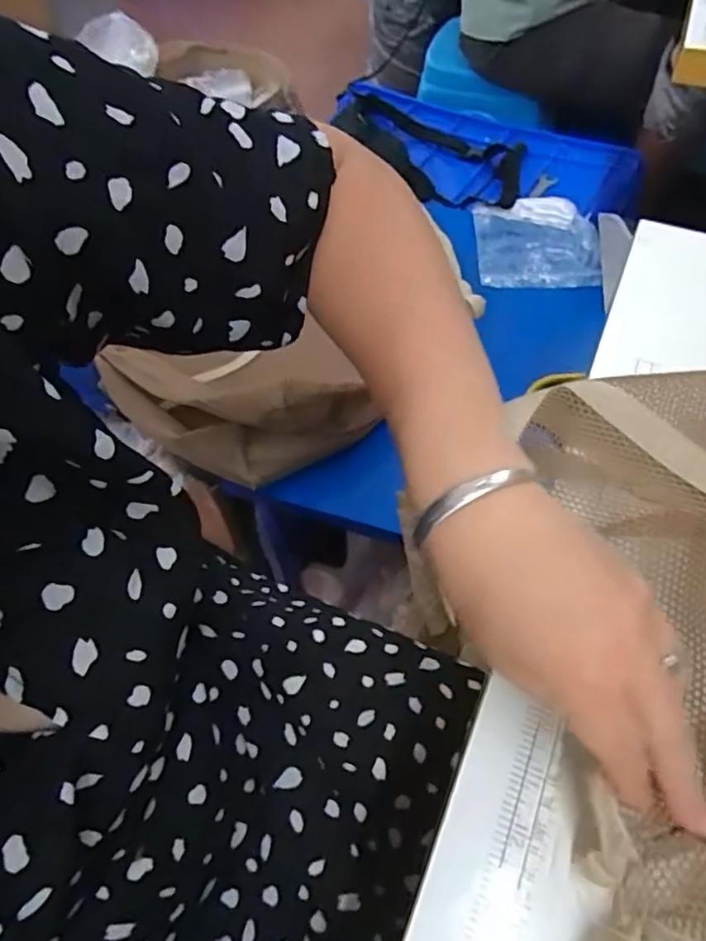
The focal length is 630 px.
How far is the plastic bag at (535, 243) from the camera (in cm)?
90.0
